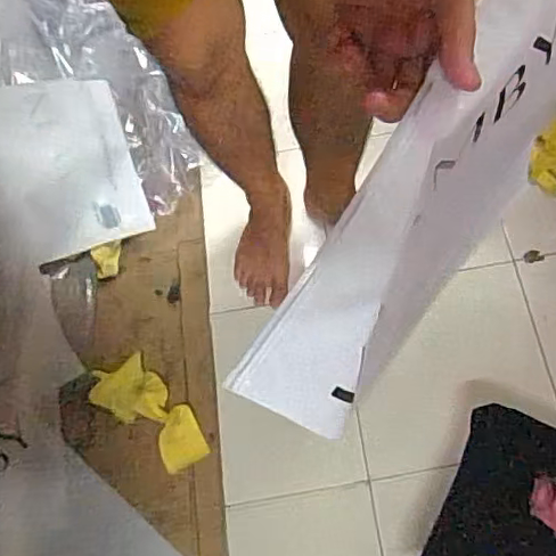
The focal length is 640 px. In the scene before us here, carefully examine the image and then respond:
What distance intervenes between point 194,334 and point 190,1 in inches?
21.35

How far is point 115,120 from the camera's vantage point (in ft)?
3.793

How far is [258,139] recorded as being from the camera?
930 mm

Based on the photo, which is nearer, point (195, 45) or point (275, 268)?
point (195, 45)

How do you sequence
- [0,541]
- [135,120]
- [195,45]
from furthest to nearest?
[135,120] → [0,541] → [195,45]

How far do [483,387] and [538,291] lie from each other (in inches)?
7.11

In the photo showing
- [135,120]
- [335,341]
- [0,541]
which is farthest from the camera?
[135,120]

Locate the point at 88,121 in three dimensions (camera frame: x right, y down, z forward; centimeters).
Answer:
(-32.8, -27.3, 113.1)

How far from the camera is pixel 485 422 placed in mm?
758

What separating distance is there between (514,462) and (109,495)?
56.4 cm

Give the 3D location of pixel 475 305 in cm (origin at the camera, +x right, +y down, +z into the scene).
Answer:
(32.0, 4.5, 100.9)

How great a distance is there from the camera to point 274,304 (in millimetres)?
1050

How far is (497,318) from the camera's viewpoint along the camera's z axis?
997 mm

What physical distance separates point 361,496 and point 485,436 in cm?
24.1

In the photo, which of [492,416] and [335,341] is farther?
[492,416]

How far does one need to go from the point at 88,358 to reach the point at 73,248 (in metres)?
0.190

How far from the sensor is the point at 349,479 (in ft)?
3.059

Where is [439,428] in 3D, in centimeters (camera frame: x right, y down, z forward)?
(24.2, 22.6, 94.7)

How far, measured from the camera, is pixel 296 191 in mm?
1079

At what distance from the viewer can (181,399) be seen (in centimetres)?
98.2

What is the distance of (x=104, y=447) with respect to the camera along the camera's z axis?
0.972m

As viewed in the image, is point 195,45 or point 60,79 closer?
point 195,45

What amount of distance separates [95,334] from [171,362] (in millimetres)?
132
